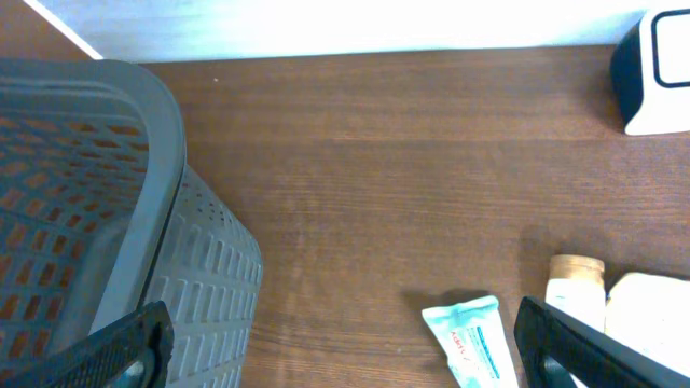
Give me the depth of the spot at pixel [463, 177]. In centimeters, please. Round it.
45 cm.
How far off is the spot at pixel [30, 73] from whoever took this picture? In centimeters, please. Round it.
22 cm.
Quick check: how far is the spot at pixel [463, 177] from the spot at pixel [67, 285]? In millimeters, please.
507 mm.
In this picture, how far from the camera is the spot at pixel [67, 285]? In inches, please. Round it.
17 in.
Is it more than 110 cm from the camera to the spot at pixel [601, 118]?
No.
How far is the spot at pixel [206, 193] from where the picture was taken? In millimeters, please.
271 mm.
